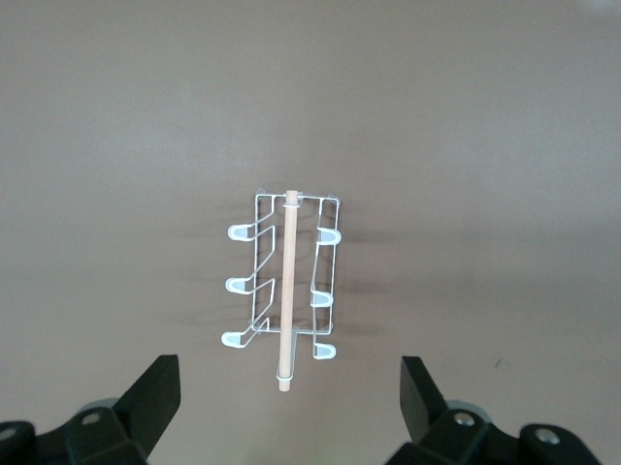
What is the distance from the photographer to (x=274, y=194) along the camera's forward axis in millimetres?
603

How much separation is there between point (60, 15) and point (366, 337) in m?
0.695

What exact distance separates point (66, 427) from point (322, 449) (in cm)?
65.5

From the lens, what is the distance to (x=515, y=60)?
571 mm

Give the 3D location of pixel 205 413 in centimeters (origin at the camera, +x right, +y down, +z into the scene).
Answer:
(-19.2, 31.3, 66.2)

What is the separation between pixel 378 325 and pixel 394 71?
409 millimetres

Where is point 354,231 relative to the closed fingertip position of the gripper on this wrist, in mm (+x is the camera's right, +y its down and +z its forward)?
(77, -71, 448)

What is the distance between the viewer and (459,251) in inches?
24.28

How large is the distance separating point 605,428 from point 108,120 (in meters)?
0.995

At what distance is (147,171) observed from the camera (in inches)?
23.58

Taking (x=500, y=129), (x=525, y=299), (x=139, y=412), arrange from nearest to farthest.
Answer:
(x=139, y=412), (x=500, y=129), (x=525, y=299)

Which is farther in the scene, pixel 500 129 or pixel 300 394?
pixel 300 394

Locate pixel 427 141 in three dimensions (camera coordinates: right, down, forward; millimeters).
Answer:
(179, -149, 590)

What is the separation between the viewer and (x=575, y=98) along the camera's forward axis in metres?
0.579

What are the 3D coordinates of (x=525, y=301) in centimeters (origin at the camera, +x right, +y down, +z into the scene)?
(35.7, 11.0, 63.0)

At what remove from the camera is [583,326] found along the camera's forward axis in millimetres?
636

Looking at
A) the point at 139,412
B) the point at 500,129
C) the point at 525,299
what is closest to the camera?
the point at 139,412

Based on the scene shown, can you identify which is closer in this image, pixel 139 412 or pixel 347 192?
pixel 139 412

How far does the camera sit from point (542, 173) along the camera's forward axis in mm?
597

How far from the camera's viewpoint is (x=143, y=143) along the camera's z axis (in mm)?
592

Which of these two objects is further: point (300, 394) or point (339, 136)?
point (300, 394)

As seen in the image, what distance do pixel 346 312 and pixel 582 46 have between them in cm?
55.1

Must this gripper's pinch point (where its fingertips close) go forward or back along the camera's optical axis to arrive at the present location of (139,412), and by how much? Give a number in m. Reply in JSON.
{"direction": "back", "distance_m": 0.046}

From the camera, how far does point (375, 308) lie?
2.073 ft

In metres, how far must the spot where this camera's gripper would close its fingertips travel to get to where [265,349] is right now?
0.503

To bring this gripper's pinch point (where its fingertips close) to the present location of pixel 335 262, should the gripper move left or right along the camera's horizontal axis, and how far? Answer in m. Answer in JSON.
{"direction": "right", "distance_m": 0.046}

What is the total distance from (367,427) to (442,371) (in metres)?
0.168
